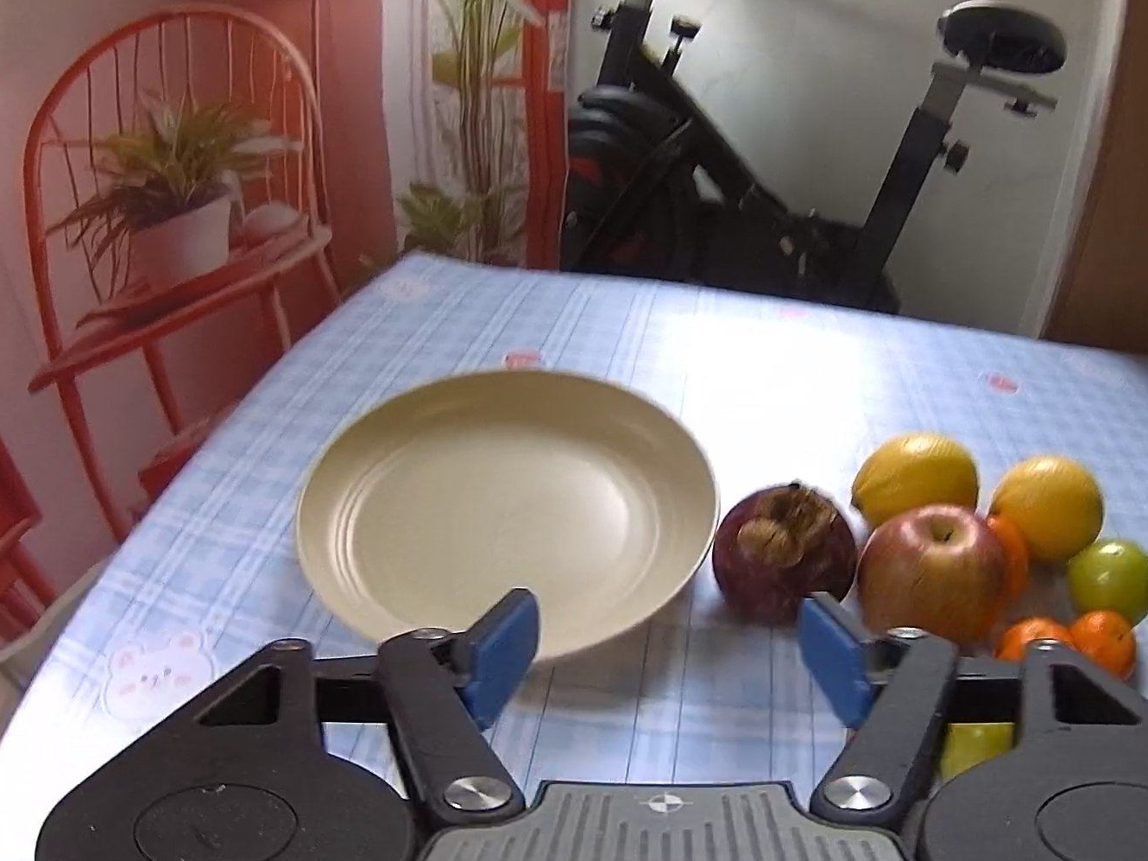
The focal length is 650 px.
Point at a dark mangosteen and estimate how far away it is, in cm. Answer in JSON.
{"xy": [785, 553], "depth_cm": 22.8}
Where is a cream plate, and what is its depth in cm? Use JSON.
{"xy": [508, 514], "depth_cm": 29.7}
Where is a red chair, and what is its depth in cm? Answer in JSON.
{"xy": [243, 270], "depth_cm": 65.4}
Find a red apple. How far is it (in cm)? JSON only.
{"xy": [931, 574], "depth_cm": 21.9}
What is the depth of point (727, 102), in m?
1.252
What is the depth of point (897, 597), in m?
0.224
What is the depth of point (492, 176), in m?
0.965
